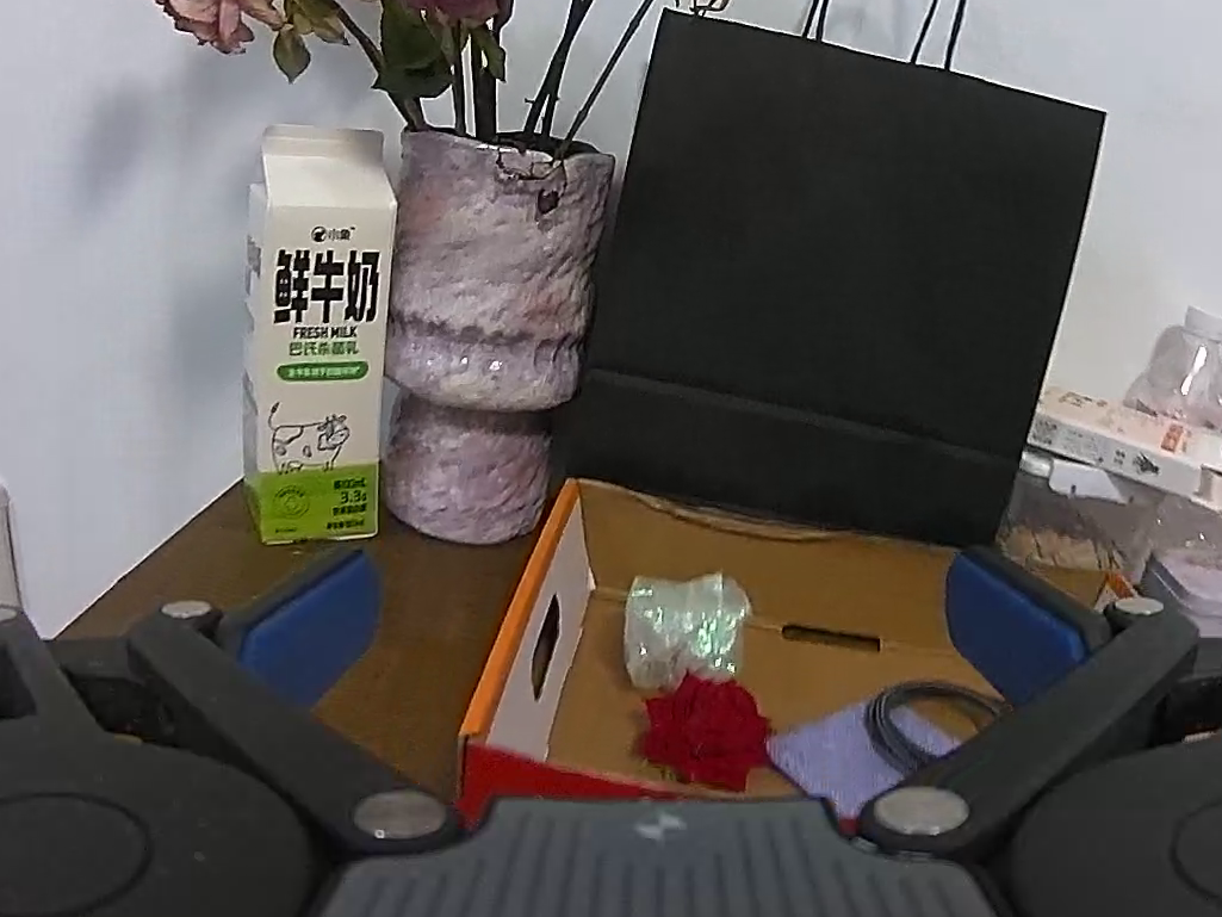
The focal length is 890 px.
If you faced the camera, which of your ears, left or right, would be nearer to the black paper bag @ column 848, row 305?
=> left
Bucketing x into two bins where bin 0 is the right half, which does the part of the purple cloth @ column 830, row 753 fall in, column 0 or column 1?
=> column 0
